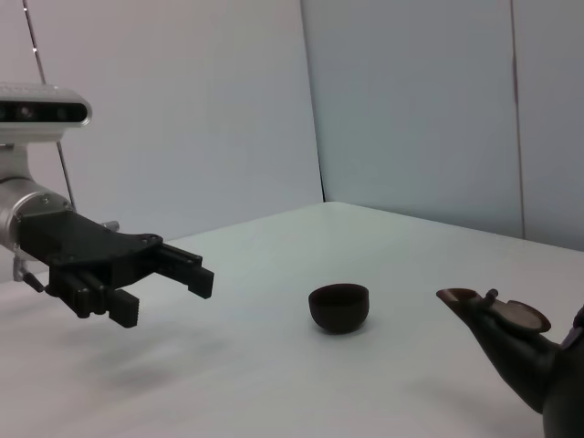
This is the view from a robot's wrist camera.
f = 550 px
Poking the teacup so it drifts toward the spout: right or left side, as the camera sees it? left
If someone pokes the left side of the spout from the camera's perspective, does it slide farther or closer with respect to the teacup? farther
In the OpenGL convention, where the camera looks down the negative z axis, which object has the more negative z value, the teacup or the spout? the teacup
